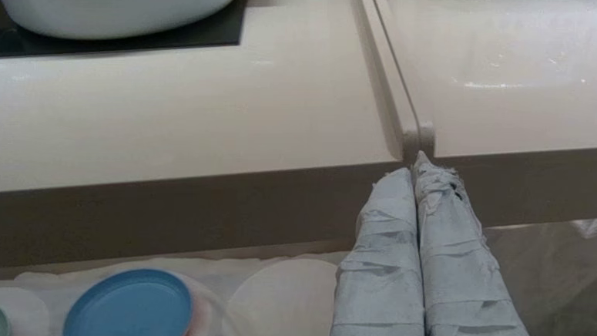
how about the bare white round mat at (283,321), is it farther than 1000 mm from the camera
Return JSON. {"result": false}
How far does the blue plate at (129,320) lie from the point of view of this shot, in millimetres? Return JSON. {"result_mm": 811}
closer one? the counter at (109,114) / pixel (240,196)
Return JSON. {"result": "pixel (240,196)"}
